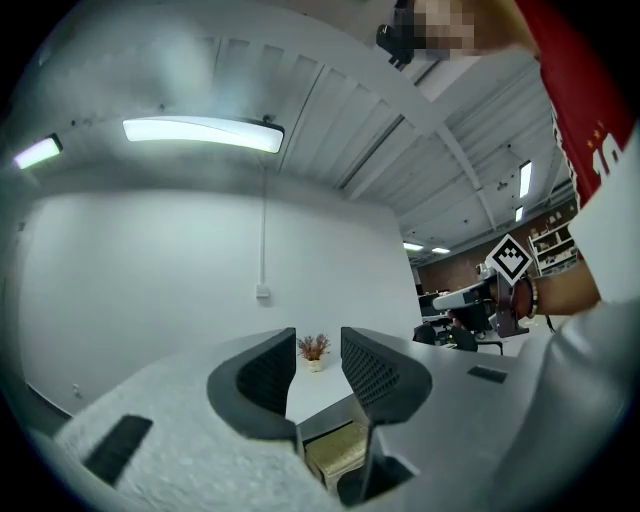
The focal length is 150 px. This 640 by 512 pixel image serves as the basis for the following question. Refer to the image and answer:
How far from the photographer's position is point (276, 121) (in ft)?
3.35

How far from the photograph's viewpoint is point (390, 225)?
216.0 centimetres

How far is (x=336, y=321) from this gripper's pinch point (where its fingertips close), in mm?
1242

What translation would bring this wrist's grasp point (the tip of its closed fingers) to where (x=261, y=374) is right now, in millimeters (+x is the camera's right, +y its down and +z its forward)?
(-41, 14, -42)

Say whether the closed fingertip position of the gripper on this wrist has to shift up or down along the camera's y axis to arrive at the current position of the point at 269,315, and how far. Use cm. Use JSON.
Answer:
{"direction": "down", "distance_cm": 39.5}

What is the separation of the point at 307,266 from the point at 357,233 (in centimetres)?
79.1

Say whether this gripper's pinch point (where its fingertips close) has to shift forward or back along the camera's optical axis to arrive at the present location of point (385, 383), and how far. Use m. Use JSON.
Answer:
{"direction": "back", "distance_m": 0.049}

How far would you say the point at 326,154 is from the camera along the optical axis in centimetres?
142.5

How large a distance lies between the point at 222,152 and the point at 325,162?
1.10 meters

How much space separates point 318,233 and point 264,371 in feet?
4.72

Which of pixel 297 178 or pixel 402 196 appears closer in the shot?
pixel 297 178

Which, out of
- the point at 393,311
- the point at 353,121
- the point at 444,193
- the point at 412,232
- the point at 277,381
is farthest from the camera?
the point at 412,232

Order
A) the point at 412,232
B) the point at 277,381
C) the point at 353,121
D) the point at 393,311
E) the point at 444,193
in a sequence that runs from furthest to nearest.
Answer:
the point at 412,232, the point at 444,193, the point at 393,311, the point at 353,121, the point at 277,381

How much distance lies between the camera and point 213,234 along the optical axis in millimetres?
1035

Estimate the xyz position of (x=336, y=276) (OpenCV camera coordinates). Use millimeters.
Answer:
(153, 209, 1391)

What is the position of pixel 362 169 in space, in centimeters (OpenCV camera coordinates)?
(50.1, -100.6, 161.3)

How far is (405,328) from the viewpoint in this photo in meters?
1.56

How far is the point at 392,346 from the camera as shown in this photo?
0.07 m

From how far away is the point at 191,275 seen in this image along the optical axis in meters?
0.87

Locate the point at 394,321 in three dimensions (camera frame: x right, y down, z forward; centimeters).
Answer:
(83.7, 76.1, 151.4)

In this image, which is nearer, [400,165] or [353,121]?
[353,121]

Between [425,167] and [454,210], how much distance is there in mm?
1814

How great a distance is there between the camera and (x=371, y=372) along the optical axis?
0.07m

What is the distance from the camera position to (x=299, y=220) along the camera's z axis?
1.44 meters

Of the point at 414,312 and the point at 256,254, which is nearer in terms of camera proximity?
the point at 256,254

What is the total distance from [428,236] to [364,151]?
370.6 centimetres

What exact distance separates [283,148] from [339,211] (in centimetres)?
92.1
